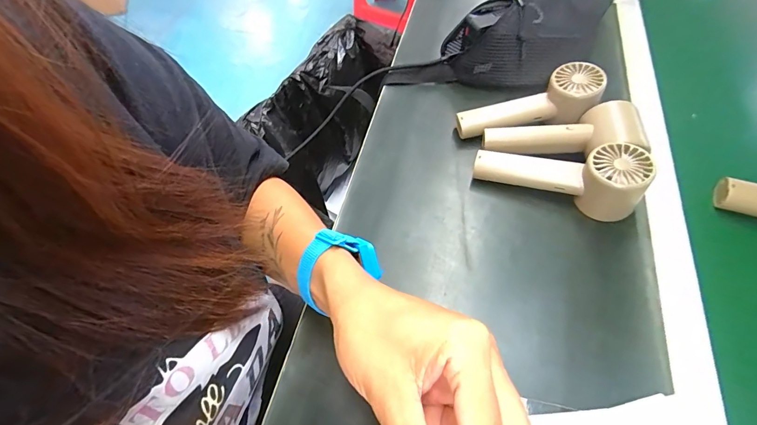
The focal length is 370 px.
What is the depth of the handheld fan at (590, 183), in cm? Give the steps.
Endpoints: (472, 175), (655, 175)
Actual size ~ 18.8 cm
Size in the image = 655 - 472 = 183 px
Depth = focal length * actual size / size in the image = 370 * 18.8 / 183 = 38.0 cm
